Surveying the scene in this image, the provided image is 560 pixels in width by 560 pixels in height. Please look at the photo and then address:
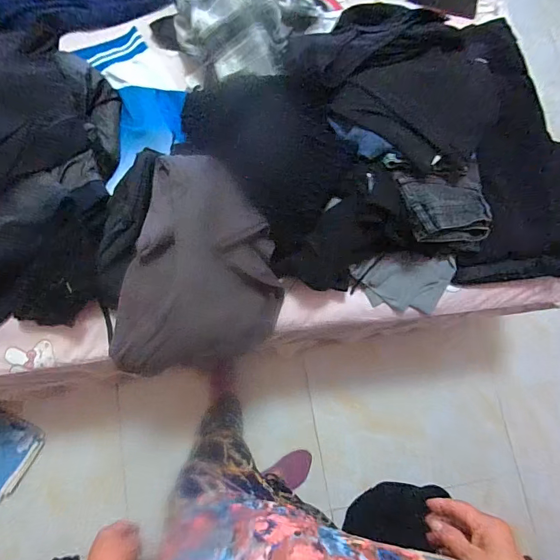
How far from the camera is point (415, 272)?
0.74 metres

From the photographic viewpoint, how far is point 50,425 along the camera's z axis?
1090 millimetres

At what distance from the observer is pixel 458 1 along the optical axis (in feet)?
3.05

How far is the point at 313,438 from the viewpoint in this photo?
45.65 inches

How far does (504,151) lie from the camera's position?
29.44 inches

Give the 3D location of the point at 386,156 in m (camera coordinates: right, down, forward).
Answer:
(0.179, -0.208, 0.628)

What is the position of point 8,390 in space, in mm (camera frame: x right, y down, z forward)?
(-797, 324, 1032)

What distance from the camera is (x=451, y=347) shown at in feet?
3.83

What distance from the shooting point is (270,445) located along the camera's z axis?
1146 millimetres

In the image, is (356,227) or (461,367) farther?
(461,367)

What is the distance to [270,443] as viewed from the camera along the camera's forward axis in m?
1.15

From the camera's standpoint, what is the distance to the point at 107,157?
72.0 cm

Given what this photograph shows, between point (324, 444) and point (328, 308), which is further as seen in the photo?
point (324, 444)

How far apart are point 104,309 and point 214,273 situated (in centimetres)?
23.6

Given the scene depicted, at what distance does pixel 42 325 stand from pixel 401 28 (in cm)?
84.6

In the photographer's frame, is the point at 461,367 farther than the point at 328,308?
Yes

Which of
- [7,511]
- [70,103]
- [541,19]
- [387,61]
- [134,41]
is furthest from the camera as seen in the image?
[541,19]

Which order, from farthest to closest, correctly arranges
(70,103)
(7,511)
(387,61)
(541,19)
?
1. (541,19)
2. (7,511)
3. (70,103)
4. (387,61)

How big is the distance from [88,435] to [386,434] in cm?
93.4

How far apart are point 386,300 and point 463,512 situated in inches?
15.75

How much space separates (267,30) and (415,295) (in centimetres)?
59.5

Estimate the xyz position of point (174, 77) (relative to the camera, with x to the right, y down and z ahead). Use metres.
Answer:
(-0.236, -0.453, 0.813)

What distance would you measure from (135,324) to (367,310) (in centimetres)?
45.4
